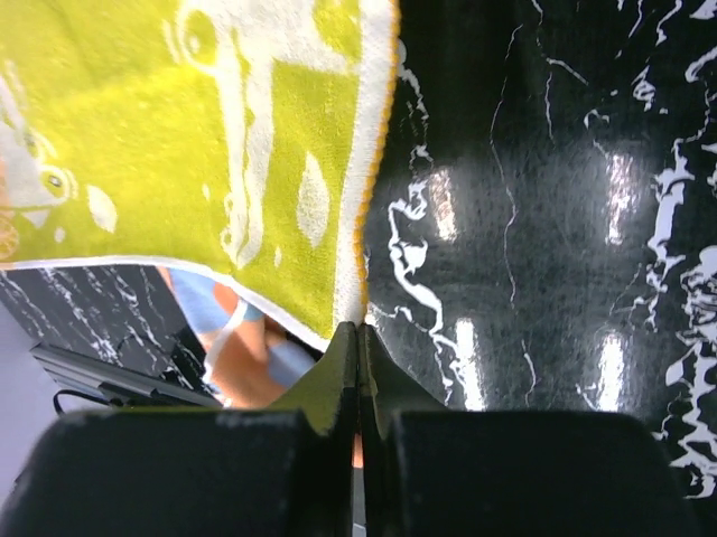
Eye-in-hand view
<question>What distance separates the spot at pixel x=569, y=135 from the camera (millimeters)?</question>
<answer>171</answer>
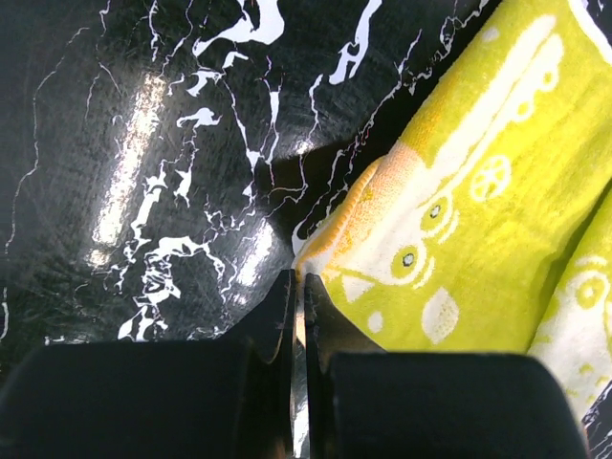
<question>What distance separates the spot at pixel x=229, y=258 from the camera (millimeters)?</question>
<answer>236</answer>
